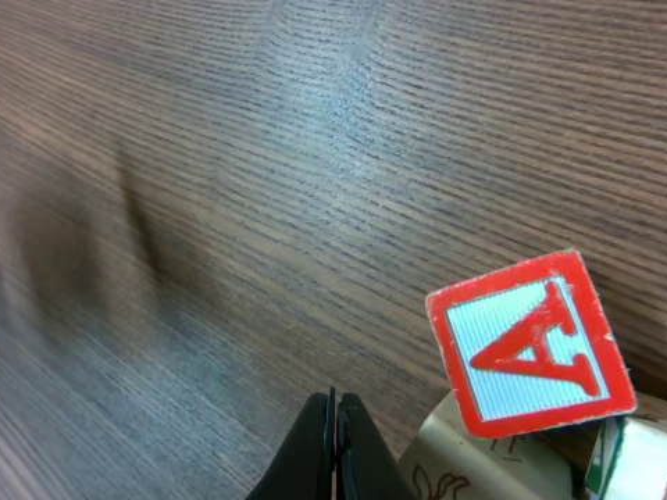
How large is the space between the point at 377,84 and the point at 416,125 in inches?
0.72

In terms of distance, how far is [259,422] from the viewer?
14.6 cm

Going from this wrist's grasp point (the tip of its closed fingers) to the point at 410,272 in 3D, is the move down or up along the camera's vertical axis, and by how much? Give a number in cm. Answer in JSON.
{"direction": "up", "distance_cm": 2.8}

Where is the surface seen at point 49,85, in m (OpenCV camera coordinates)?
(-0.132, -0.077, 0.208)

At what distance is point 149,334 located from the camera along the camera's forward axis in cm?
17.1

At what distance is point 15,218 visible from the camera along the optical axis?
216 millimetres

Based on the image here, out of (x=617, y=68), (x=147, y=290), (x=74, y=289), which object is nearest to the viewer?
(x=617, y=68)

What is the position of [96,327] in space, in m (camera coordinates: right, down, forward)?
(-0.098, 0.032, 0.185)

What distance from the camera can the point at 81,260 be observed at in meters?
0.192

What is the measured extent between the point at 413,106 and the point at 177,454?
0.471 ft

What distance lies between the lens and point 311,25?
143 millimetres

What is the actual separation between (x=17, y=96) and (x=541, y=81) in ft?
0.778

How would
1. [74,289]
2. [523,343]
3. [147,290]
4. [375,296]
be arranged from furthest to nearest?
[74,289] → [147,290] → [375,296] → [523,343]

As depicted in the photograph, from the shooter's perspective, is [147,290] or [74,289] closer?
[147,290]

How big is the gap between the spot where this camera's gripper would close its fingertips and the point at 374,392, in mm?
35

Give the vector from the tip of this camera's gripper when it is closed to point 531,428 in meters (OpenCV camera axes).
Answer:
(0.036, -0.002, -0.013)

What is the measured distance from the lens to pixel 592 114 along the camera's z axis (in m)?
0.105

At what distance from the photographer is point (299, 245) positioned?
141mm

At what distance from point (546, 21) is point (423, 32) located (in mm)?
32

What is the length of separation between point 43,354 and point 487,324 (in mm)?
200

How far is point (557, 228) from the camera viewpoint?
0.108 metres

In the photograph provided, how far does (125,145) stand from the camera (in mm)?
181

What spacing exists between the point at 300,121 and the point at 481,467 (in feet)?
0.353

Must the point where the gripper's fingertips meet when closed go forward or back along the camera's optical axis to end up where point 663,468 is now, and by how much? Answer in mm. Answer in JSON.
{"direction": "back", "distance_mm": 22}

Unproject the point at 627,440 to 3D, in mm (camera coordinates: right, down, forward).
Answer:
(49, 32, 75)

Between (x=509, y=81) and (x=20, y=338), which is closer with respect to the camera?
(x=509, y=81)

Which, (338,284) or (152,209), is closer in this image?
(338,284)
